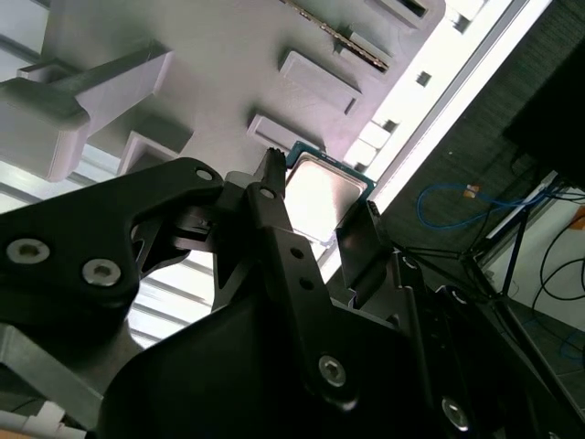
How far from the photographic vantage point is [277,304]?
0.249 feet

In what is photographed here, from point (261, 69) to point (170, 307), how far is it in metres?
0.257

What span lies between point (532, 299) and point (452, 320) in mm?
1550

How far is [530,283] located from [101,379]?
1.566 m

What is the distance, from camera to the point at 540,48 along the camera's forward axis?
1003 mm

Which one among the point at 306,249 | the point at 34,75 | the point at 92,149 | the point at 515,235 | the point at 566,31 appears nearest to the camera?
the point at 306,249

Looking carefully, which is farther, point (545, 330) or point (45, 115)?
point (545, 330)

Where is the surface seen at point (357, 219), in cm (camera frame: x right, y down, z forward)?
(2.7, 0.1, 14.9)

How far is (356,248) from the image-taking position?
0.460ft

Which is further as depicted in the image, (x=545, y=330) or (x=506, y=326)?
(x=545, y=330)

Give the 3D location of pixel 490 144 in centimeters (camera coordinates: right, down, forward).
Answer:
(64.2, -23.7, 116.0)

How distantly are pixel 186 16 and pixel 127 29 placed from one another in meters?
0.040

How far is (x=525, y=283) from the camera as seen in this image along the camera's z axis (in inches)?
51.79

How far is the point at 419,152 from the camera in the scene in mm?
284

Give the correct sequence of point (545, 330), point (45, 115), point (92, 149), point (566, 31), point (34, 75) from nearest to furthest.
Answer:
point (45, 115) → point (34, 75) → point (92, 149) → point (566, 31) → point (545, 330)

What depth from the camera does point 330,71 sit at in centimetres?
24.6

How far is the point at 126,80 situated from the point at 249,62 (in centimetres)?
8.8

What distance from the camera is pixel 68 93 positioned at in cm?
13.5

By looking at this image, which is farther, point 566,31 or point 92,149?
point 566,31

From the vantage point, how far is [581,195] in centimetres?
109.7

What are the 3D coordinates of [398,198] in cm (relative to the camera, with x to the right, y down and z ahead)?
(37.8, -6.5, 127.4)

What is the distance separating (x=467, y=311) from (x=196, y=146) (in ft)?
0.733

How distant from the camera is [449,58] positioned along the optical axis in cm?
25.0
